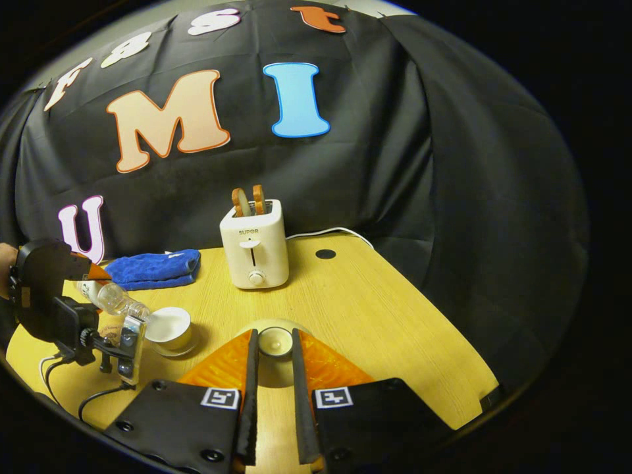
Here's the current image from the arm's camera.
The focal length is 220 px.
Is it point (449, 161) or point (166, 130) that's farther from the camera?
The more distant is point (449, 161).
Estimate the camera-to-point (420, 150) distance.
22.9 inches, roughly.
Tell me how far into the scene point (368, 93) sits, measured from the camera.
Its depth is about 19.5 inches.
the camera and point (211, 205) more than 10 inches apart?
yep
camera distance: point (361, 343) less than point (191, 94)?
yep
